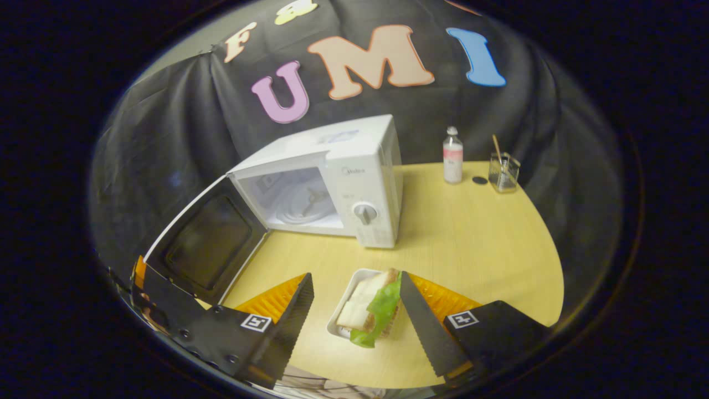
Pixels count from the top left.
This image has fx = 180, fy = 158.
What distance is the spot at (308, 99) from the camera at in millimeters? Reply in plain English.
About 546 millimetres from the camera.

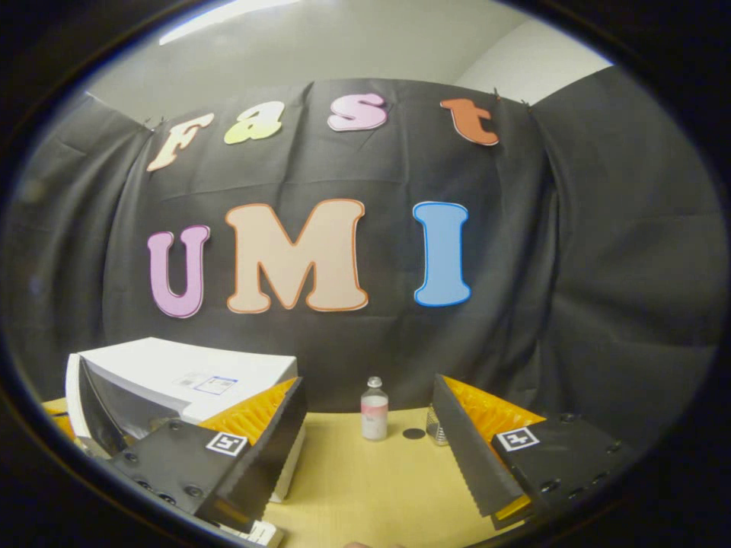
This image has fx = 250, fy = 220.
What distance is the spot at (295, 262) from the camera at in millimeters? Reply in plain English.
About 590 millimetres from the camera.

